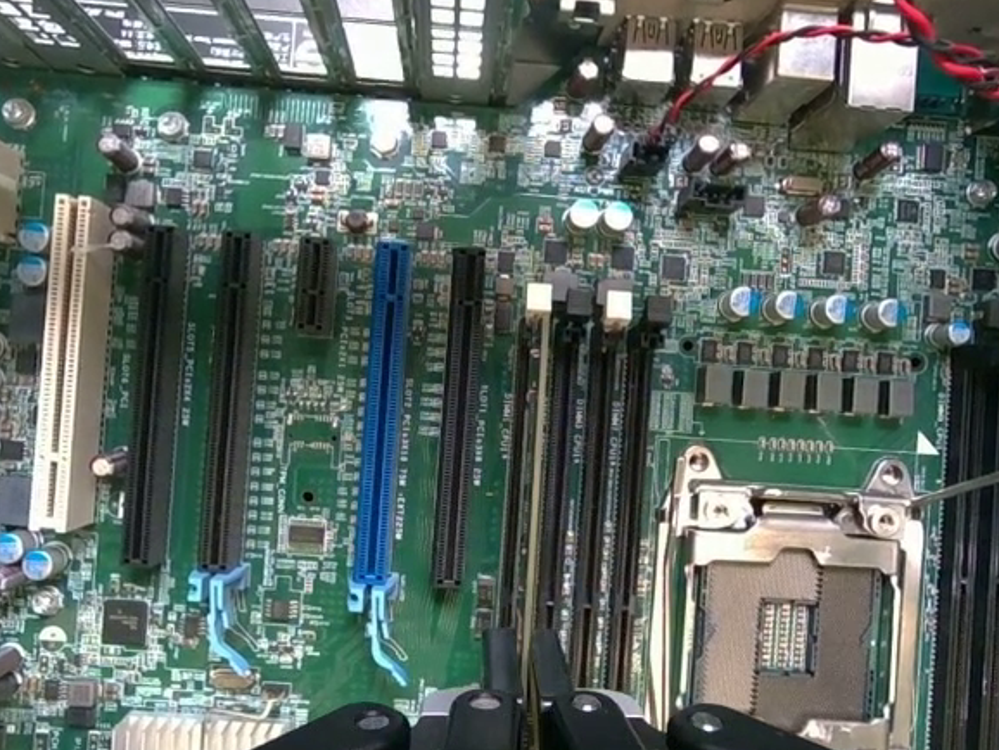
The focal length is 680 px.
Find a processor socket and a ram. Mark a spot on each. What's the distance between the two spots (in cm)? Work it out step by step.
Processor socket: at (782, 636), depth ≈ 18.9 cm
Ram: at (526, 491), depth ≈ 18.9 cm
Offset in the image plane ≈ 8.3 cm
Depth offset = 18.9 − 18.9 = 0.0 cm
Distance = √(offset in the image plane² + depth offset²) = √(8.3² + 0.0²) = 8.3 cm
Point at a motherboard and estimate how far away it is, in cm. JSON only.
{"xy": [292, 472], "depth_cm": 18.8}
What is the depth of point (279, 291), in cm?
18.9
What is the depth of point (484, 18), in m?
0.150
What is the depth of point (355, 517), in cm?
18.8
